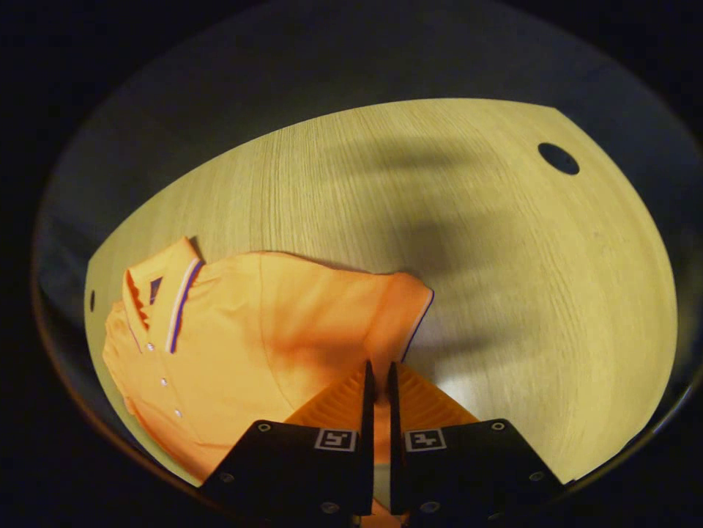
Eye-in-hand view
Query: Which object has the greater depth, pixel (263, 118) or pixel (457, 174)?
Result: pixel (263, 118)
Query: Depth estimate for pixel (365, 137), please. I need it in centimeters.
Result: ~20.8 centimetres
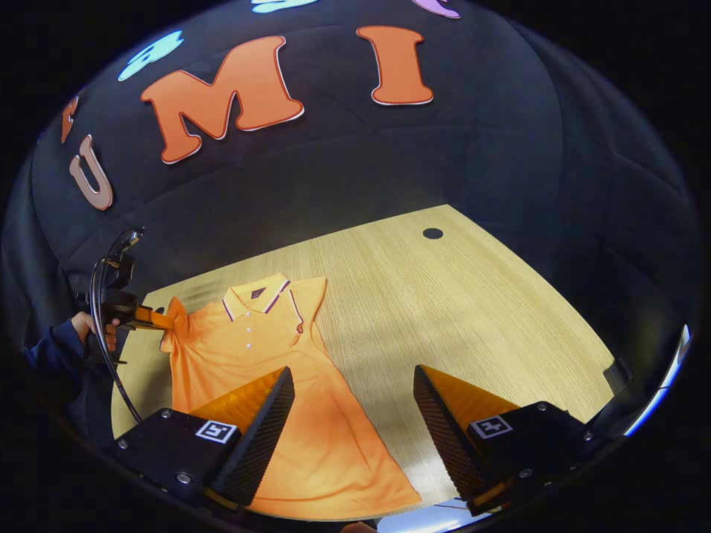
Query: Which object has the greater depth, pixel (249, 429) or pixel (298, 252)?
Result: pixel (298, 252)
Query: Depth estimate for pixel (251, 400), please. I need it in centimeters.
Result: ~9.4 centimetres
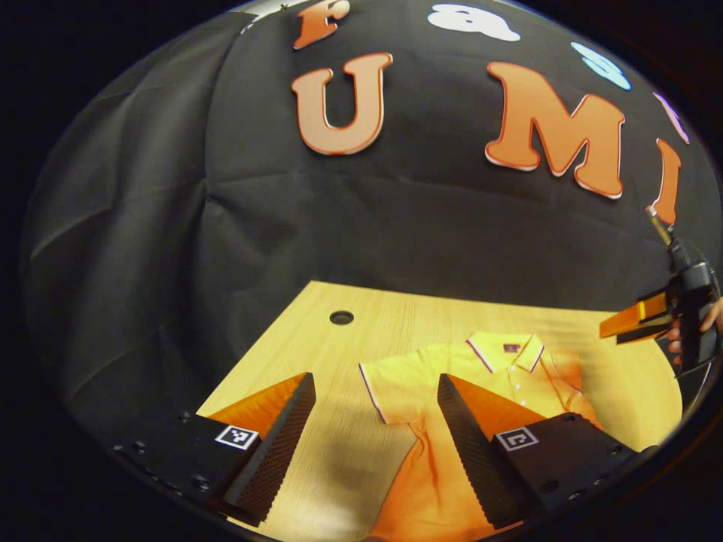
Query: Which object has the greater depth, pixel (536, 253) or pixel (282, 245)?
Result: pixel (282, 245)
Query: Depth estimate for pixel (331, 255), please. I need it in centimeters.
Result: ~60.7 centimetres
